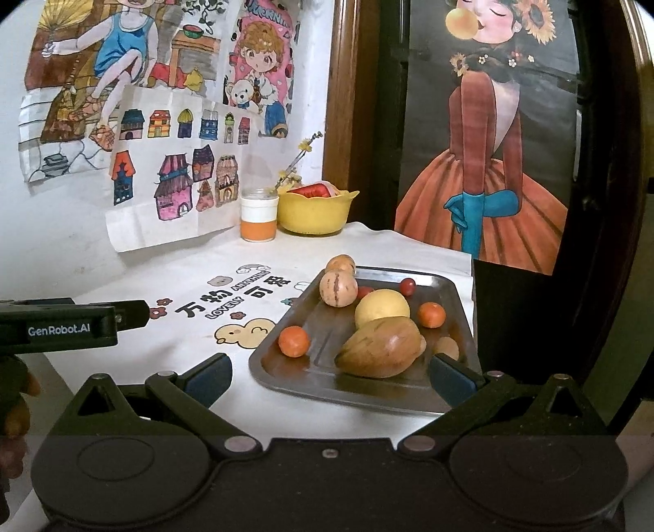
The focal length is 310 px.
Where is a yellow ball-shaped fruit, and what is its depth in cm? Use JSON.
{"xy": [382, 307], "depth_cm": 29.5}
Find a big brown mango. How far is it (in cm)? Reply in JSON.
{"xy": [379, 348], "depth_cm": 24.2}
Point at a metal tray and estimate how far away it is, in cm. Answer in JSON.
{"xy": [454, 295], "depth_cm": 40.3}
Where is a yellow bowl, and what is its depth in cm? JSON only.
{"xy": [314, 213], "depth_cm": 66.2}
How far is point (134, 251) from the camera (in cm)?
42.0
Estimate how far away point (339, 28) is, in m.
0.647
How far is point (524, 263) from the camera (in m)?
0.898
